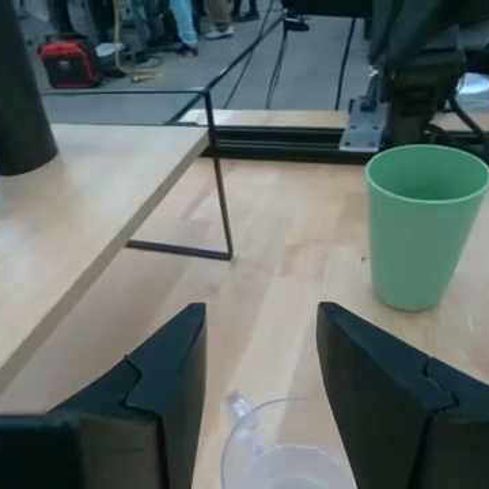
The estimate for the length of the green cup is 5 in.
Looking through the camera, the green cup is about 14 in away.
